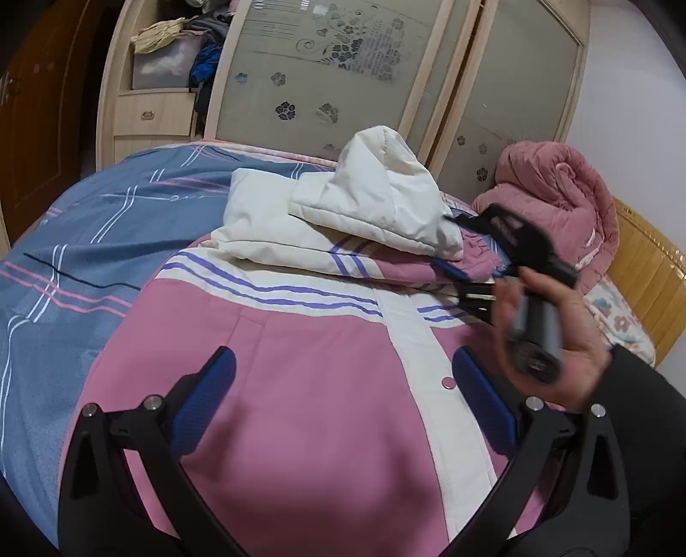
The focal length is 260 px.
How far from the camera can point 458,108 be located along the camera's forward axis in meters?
0.954

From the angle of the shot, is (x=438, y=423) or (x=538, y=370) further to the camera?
(x=438, y=423)

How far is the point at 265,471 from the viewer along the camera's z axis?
0.362ft

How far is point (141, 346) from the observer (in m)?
0.141

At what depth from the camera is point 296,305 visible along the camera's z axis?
26.0cm

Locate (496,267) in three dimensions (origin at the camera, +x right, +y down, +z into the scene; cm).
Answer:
(25.7, -0.7, 39.2)

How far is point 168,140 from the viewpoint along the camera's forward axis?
0.860 m

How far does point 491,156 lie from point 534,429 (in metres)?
1.446

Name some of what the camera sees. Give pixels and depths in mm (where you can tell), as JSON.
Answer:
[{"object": "cream hood", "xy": [377, 193], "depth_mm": 315}, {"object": "rolled pink quilted garment", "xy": [558, 193], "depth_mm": 717}, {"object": "bed", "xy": [73, 240]}, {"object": "wardrobe", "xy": [325, 81], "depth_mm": 830}]

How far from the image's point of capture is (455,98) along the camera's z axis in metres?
0.935

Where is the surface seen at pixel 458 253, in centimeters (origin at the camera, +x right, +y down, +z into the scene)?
(16.3, -2.6, 34.9)

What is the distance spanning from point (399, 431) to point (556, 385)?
0.416 feet

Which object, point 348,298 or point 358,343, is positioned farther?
point 348,298

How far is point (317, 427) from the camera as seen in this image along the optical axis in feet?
0.483

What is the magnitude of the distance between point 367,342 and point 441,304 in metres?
0.156

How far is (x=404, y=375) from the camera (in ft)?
0.739

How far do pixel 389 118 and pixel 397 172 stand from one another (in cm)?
80.4

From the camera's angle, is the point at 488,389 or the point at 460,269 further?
the point at 460,269
